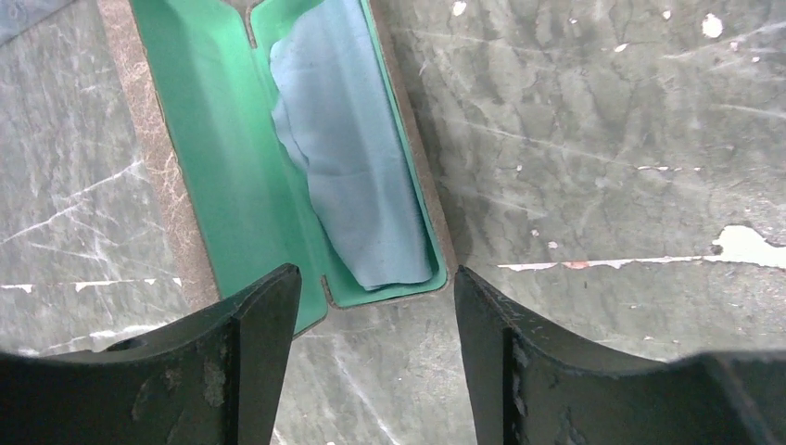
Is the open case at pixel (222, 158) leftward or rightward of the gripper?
left
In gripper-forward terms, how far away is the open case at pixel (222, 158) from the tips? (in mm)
38 millimetres
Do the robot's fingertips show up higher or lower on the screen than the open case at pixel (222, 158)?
lower
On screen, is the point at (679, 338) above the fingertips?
no
